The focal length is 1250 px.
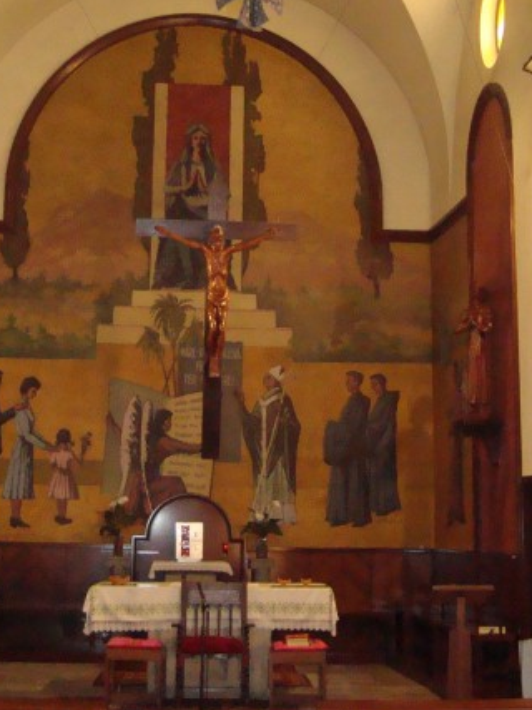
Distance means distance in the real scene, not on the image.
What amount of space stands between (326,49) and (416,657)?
7.04 metres

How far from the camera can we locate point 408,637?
504 inches

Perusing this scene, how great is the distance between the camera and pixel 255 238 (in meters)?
11.8

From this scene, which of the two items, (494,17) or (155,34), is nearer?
(494,17)

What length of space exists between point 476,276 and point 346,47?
3857mm

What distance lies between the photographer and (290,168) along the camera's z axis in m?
14.5

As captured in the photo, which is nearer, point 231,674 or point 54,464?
point 231,674

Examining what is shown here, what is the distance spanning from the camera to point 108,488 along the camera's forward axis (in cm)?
1358

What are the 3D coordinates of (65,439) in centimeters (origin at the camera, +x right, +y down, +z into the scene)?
(-218, 92, 1365)

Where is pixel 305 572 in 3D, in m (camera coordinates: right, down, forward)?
(0.42, 2.35, 13.63)

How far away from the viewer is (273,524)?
1173 cm

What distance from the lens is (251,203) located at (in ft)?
47.2

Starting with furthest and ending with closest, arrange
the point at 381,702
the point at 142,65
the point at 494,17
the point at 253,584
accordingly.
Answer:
1. the point at 142,65
2. the point at 494,17
3. the point at 253,584
4. the point at 381,702

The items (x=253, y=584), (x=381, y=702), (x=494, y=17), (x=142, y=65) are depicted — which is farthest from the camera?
(x=142, y=65)

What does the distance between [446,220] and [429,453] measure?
2.60 metres

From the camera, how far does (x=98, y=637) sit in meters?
12.9

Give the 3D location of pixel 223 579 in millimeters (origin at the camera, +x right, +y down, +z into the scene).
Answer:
(-344, 1812, 10222)

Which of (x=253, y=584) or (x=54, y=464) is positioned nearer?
(x=253, y=584)

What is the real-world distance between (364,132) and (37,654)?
270 inches

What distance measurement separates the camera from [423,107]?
14.3 m

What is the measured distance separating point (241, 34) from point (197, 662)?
7.74 metres

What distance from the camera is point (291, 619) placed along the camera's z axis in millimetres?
9871

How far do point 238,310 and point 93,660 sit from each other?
4.09m
